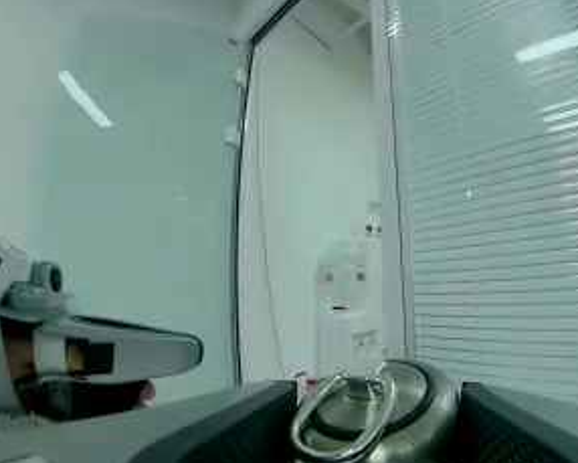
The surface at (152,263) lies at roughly 51.5 in from the camera.
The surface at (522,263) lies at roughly 16.3 in from the camera.
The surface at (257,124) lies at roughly 75.0 in from the camera.
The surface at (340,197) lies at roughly 88.3 in from the camera.
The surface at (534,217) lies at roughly 15.8 in from the camera.
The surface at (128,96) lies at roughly 52.3 in from the camera.
